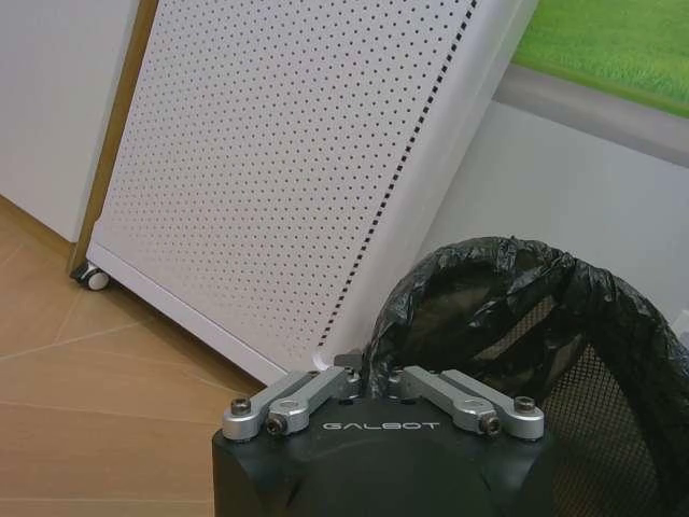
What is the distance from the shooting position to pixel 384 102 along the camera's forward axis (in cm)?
58.6

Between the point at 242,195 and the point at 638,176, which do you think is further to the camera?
the point at 638,176

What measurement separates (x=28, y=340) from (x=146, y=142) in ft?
1.25

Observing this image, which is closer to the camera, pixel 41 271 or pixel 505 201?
pixel 41 271

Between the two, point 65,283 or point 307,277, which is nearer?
point 307,277

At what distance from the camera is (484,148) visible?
3.263 ft

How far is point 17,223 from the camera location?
3.200ft

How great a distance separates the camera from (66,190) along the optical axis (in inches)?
33.08

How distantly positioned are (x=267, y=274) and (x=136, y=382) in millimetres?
272

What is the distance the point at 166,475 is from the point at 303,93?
0.56m

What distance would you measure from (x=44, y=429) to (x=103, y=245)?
0.40 meters

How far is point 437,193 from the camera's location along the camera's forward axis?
2.449ft

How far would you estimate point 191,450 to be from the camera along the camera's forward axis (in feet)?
1.95

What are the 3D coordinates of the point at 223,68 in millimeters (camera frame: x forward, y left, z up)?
(681, 198, 318)

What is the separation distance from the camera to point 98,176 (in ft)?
2.66

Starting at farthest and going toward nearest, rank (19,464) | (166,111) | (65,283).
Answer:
(65,283) > (166,111) > (19,464)

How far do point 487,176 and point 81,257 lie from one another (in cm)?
90.5

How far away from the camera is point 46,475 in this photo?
0.48 metres

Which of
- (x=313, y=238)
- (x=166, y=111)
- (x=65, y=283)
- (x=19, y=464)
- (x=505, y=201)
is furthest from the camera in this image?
(x=505, y=201)

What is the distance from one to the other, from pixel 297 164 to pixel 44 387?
0.48m

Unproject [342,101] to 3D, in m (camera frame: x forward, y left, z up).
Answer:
(0.609, 0.004, 0.235)

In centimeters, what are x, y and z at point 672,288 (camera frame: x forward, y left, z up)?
(87.5, -67.9, -4.7)

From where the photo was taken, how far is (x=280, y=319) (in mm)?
685
